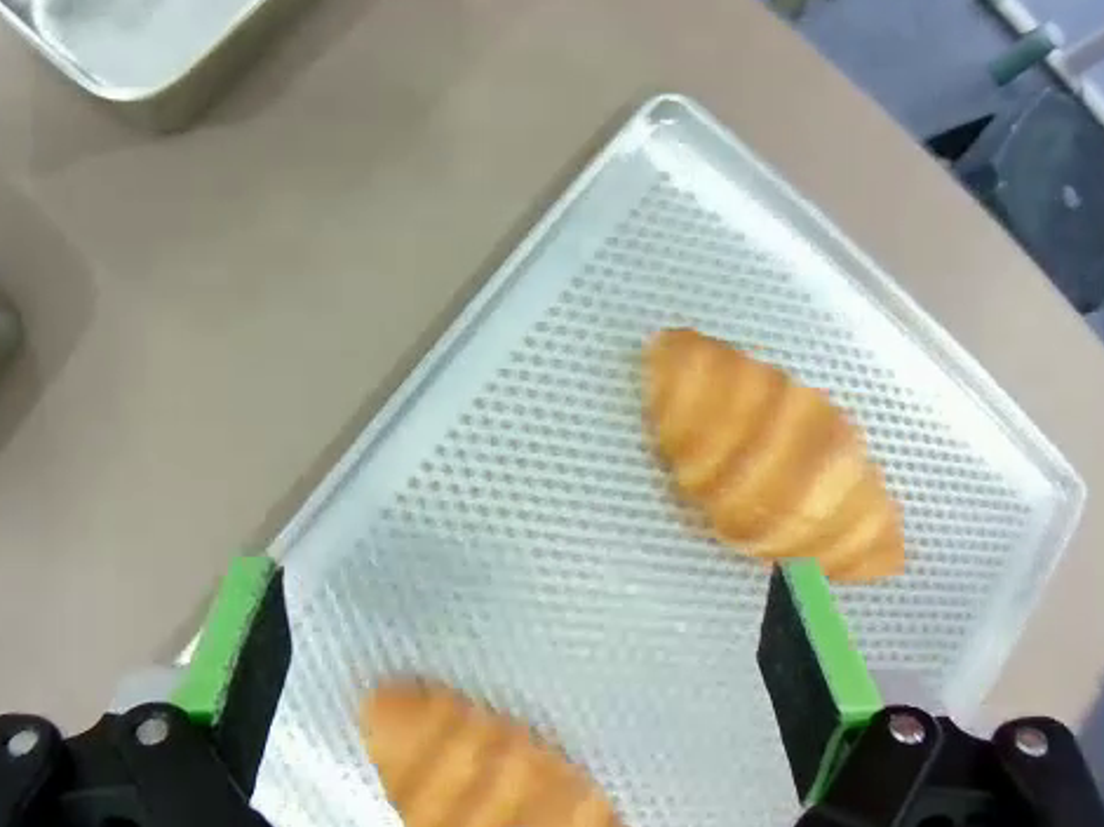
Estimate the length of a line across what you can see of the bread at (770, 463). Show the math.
Actual span ≈ 6.8 cm
Endpoints: (731, 543), (809, 387)
Apparent span = √((809 - 731)² + (543 - 387)²) = 174 px
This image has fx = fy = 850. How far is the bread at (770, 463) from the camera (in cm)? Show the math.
Depth = focal length × actual span / apparent span = 850 × 6.8 / 174 = 33.2 cm
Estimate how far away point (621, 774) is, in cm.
32.5
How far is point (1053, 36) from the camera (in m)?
1.382
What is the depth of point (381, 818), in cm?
30.4
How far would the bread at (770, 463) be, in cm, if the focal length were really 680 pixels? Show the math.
Depth = focal length × actual span / apparent span = 680 × 6.8 / 174 = 26.6 cm
